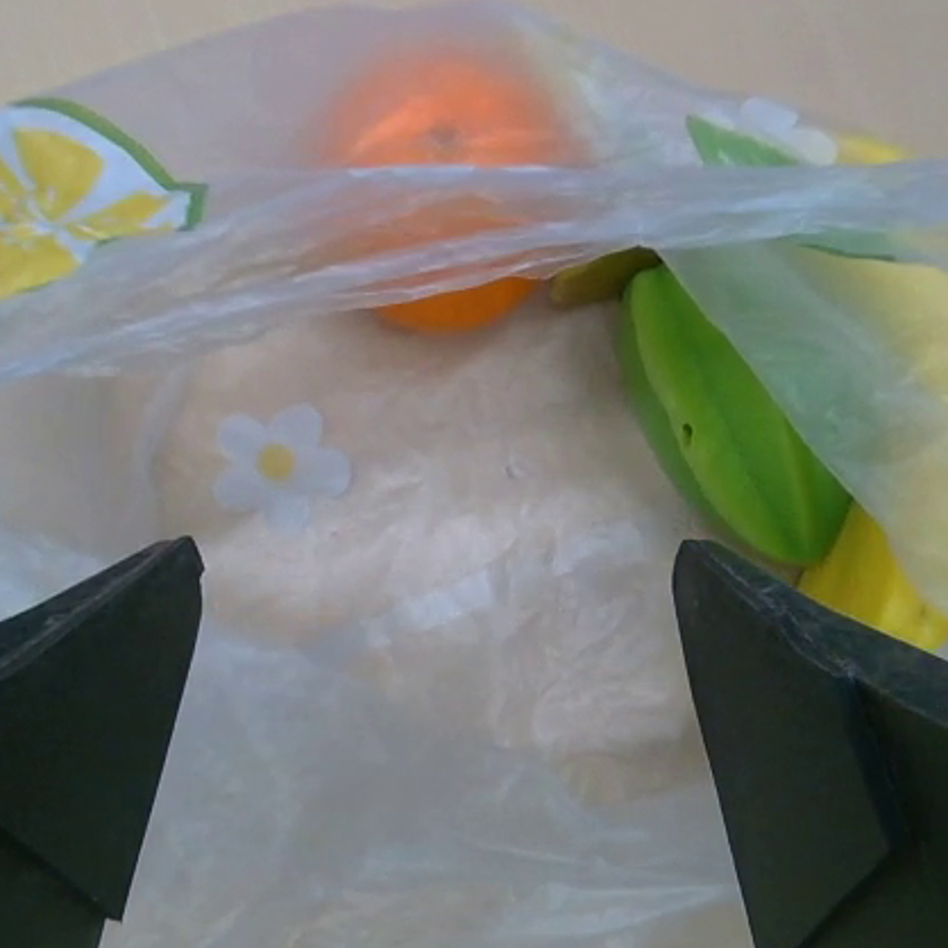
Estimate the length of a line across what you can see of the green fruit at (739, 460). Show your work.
True size ≈ 9.2 cm
Edge pixels: (623, 312), (816, 558)
Size in pixels = √((816 - 623)² + (558 - 312)²) = 313 px
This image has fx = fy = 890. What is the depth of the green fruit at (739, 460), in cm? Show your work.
Distance = focal length · true size / size in pixels = 890 · 9.2 / 313 = 26.2 cm
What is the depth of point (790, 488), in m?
0.242
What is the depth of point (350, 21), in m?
0.300
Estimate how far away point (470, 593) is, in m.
0.265
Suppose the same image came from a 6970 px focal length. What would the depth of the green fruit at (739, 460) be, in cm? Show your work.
Distance = focal length · true size / size in pixels = 6970 · 9.2 / 313 = 204.9 cm
